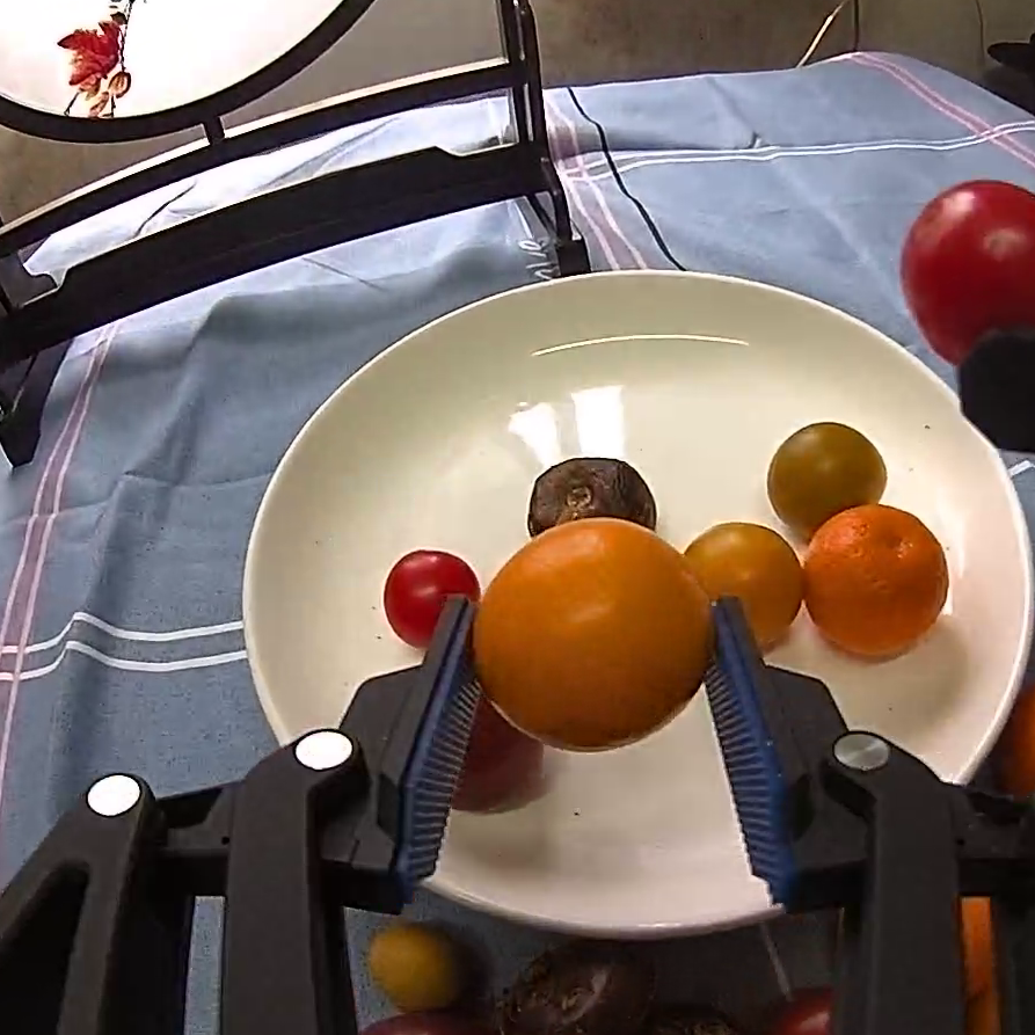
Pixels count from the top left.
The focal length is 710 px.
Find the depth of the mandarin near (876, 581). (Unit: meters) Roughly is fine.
around 0.18 m

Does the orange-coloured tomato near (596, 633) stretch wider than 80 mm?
no

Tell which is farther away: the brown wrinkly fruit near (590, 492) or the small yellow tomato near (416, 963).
the brown wrinkly fruit

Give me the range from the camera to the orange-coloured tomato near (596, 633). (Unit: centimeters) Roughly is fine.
around 10 cm

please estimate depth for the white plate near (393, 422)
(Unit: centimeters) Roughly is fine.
around 27 cm

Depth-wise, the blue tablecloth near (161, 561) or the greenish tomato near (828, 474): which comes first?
the greenish tomato

